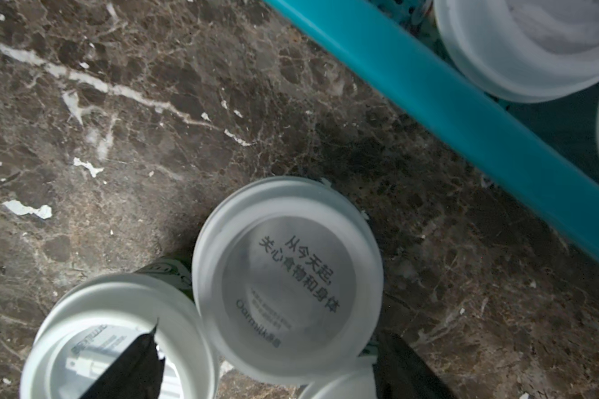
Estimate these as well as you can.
Question: Is the width of the yogurt cup seen at (x=287, y=261) larger than 200 mm? Reply YES or NO.
Answer: NO

Question: Right or left? Which way must the turquoise basket seen at (x=392, y=62) be moved for it to appear horizontally centred in the photo?
Answer: left

Question: To get the yogurt cup seen at (x=287, y=261) over to the turquoise basket seen at (x=392, y=62), would it have to go right or left in the image?
Answer: right

Question: Destination is the yogurt cup seen at (x=287, y=261). Moving the turquoise basket seen at (x=392, y=62) there: closer to the camera or farther from the camera?
Answer: farther

Question: In the image, going from the turquoise basket seen at (x=392, y=62) to the yogurt cup seen at (x=287, y=261), is the direction up or down?
Answer: down

